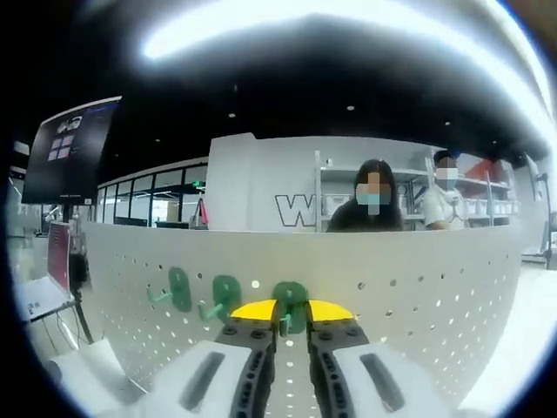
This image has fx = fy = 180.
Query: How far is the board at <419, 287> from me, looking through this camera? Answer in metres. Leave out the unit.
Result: 0.111
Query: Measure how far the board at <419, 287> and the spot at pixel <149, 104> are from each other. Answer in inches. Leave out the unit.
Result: 121.9
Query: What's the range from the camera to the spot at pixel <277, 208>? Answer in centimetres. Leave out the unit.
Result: 270.7
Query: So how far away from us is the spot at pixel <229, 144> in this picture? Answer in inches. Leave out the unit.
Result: 108.3
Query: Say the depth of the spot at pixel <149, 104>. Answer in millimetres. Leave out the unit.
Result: 1691
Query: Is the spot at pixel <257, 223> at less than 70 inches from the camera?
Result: No
